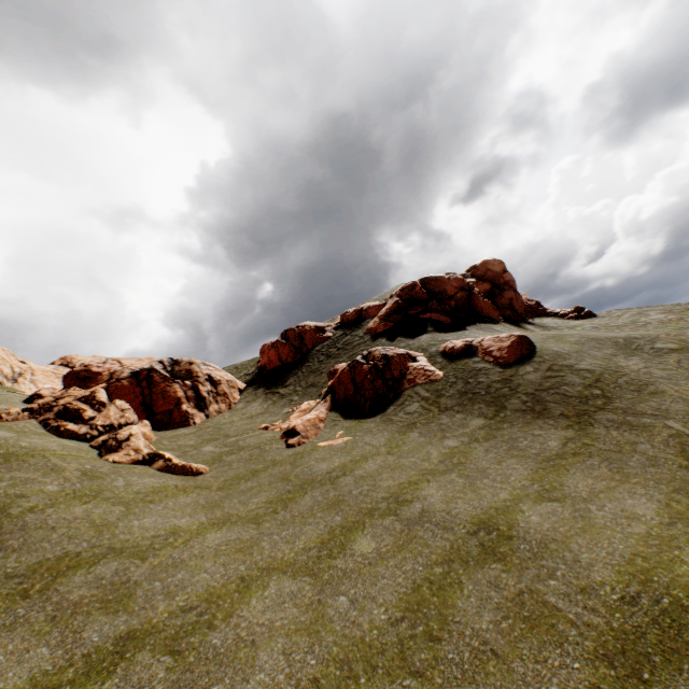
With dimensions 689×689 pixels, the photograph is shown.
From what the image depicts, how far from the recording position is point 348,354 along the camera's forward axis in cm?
2766

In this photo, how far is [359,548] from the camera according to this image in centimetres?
905

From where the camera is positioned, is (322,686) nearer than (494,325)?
Yes

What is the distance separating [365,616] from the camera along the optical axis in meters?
7.00

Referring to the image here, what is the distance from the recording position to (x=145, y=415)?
23.6 m

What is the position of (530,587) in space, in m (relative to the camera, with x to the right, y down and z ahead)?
(3.73, 4.88, 6.92)

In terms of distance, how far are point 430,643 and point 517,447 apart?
8350 millimetres

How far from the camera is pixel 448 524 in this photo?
914cm

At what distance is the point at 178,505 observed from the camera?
11.9 metres

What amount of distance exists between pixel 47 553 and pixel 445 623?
393 inches

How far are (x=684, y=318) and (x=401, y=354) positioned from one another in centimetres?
2532

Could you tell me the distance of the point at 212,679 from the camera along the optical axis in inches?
236

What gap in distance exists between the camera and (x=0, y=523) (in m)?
9.64

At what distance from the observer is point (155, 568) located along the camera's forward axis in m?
8.70

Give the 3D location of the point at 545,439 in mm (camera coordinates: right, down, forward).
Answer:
(7495, 3556, 12859)

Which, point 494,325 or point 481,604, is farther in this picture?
point 494,325

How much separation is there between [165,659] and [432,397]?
14542 millimetres

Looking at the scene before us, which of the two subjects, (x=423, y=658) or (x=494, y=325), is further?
(x=494, y=325)

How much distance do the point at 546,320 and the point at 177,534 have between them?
37.6m

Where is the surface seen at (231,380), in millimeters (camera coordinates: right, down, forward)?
(-9710, 3113, 29734)

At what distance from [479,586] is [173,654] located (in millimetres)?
6139

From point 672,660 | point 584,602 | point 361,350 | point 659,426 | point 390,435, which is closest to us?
point 672,660

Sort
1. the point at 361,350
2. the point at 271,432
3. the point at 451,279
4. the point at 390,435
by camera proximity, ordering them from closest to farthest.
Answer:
the point at 390,435, the point at 271,432, the point at 361,350, the point at 451,279
